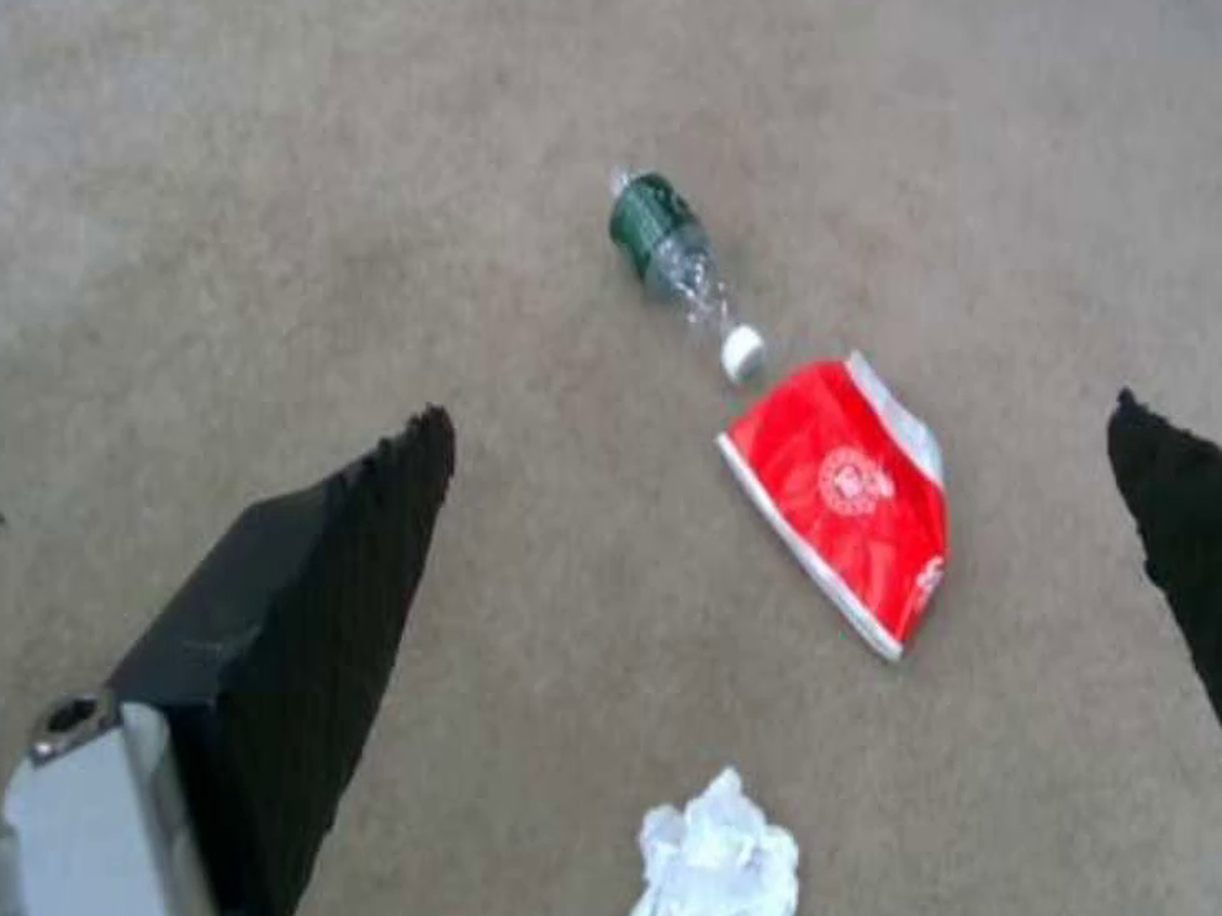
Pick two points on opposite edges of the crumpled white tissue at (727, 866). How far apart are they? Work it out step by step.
True size ≈ 7.9 cm
Edge pixels: (644, 866), (797, 866)
Size in the image = 797 - 644 = 153 px
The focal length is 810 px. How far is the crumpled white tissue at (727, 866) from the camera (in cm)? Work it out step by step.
Distance from the camera = focal length × true size / size in the image = 810 × 7.9 / 153 = 41.8 cm
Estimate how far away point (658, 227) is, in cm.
61.7
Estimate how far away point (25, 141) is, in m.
0.697
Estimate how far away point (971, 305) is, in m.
0.694
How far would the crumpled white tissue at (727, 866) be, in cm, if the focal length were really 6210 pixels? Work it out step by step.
Distance from the camera = focal length × true size / size in the image = 6210 × 7.9 / 153 = 320.6 cm
